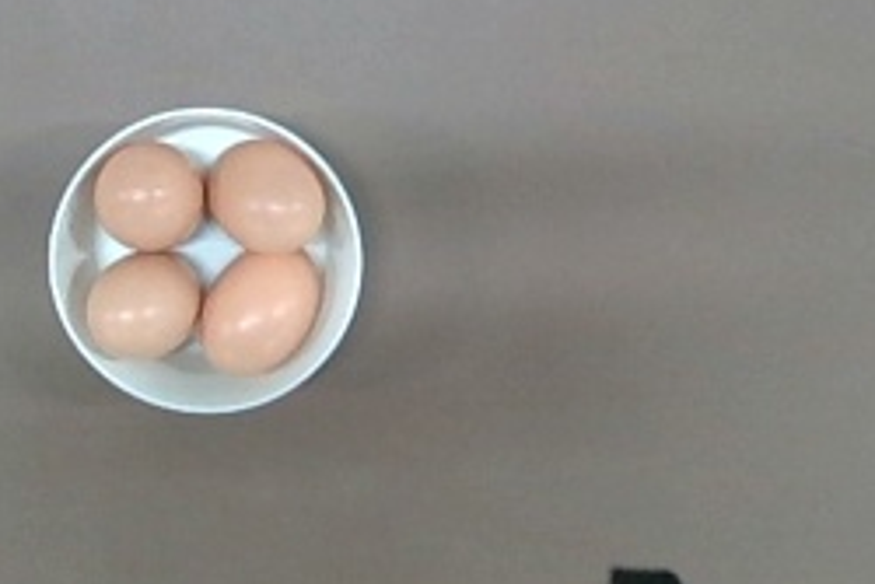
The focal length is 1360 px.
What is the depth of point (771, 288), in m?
0.571
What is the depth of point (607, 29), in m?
0.558
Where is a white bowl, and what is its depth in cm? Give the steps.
Pixel: (187, 386)
Endpoints: (50, 262), (362, 262)
Apparent span = 362 - 50 = 312 px
Actual span ≈ 12.2 cm
Distance from the camera = focal length * actual span / apparent span = 1360 * 12.2 / 312 = 53.2 cm
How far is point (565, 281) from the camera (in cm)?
56.9
